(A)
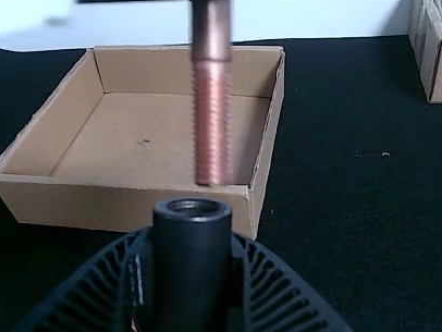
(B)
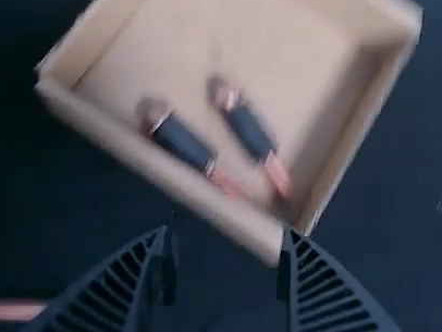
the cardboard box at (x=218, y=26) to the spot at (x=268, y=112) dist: 6.4cm
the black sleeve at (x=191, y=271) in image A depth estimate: 11.6cm
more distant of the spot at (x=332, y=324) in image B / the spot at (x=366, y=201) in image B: the spot at (x=366, y=201) in image B
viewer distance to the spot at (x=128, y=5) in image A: 45.6cm
